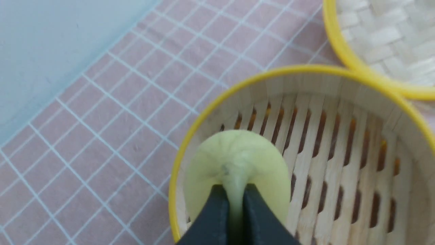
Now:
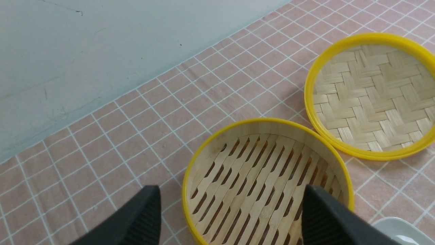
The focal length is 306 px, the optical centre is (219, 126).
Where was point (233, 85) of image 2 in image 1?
[215, 36]
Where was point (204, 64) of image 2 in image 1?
[168, 17]
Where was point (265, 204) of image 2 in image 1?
[302, 206]
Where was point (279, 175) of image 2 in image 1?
[313, 156]
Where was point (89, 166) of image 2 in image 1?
[38, 200]
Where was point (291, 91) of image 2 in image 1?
[298, 24]
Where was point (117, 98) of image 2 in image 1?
[60, 93]
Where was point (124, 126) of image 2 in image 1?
[75, 130]
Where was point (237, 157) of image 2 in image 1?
hidden
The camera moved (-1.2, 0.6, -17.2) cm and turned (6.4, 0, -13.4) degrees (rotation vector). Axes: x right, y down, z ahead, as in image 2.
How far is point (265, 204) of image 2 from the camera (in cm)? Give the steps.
Same point in image 1: (302, 206)
Lens distortion: small
Without the rotation = (302, 206) rotated by (-6.4, 0, 13.4) degrees = (280, 262)
Shift in y = 262 - 204 = 58 px
Pixels from centre = 262 - 126 = 136 px
Depth = (focal length · move down - pixels from centre · move ahead) / shift = (306 · 0.6 - 136 · (-17.2)) / 58 = (183.6 - (-2339.2)) / 58 = 2522.8 / 58 = 43.5 cm
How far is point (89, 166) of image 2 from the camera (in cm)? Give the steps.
Same point in image 1: (38, 200)
Lens distortion: small
Without the rotation = (38, 200) rotated by (-6.4, 0, 13.4) degrees = (17, 191)
Shift in x = 17 - 89 = -72 px
Pixels from centre = 17 - 219 = -202 px
Depth = (focal length · move right - pixels from centre · move ahead) / shift = (306 · (-1.2) - (-202) · (-17.2)) / (-72) = (-367.2 - 3474.4) / (-72) = -3841.6 / (-72) = 53.4 cm
